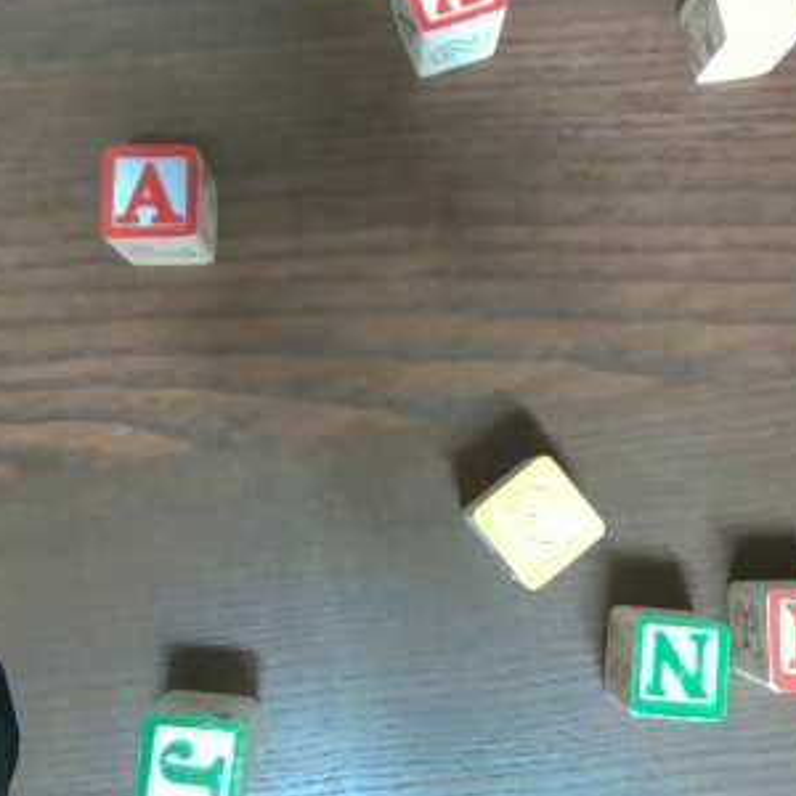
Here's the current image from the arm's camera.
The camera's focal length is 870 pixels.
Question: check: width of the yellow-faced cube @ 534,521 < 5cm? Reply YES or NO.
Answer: YES

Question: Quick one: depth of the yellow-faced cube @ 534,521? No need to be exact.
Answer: It's 26cm away.

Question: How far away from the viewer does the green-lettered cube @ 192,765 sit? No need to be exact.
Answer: Depth: 25cm.

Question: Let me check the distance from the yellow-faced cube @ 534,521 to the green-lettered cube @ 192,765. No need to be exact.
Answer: Roughly 12cm in a straight line.

